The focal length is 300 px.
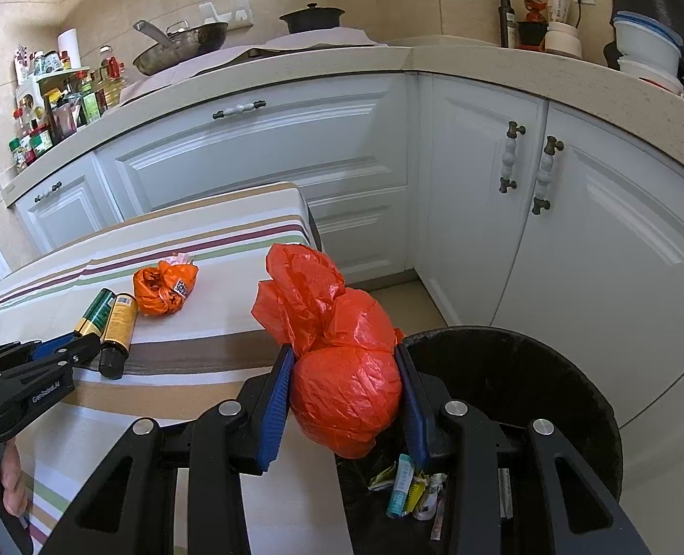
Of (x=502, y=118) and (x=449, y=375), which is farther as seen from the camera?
(x=502, y=118)

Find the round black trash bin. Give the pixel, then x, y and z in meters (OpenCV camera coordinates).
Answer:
[513,354], at (0.162, 0.072, 0.241)

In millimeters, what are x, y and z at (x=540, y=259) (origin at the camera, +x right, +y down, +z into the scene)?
(307, -29, 388)

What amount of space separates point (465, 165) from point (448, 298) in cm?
37.4

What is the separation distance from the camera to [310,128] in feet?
2.031

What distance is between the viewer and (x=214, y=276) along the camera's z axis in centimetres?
23.3

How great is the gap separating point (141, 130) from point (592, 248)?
2.820ft

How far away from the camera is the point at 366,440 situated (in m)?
0.087

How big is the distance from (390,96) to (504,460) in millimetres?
722

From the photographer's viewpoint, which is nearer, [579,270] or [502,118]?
[579,270]

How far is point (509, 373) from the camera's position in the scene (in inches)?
9.82

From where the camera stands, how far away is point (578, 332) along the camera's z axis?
323 mm

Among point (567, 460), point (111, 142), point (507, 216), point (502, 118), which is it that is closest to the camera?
point (567, 460)

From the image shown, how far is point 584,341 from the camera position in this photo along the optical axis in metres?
0.311

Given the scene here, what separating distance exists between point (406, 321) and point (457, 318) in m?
0.211

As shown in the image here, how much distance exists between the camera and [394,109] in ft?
2.047

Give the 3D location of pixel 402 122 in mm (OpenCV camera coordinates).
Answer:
(148, -380, 650)

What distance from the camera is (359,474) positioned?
0.296 m
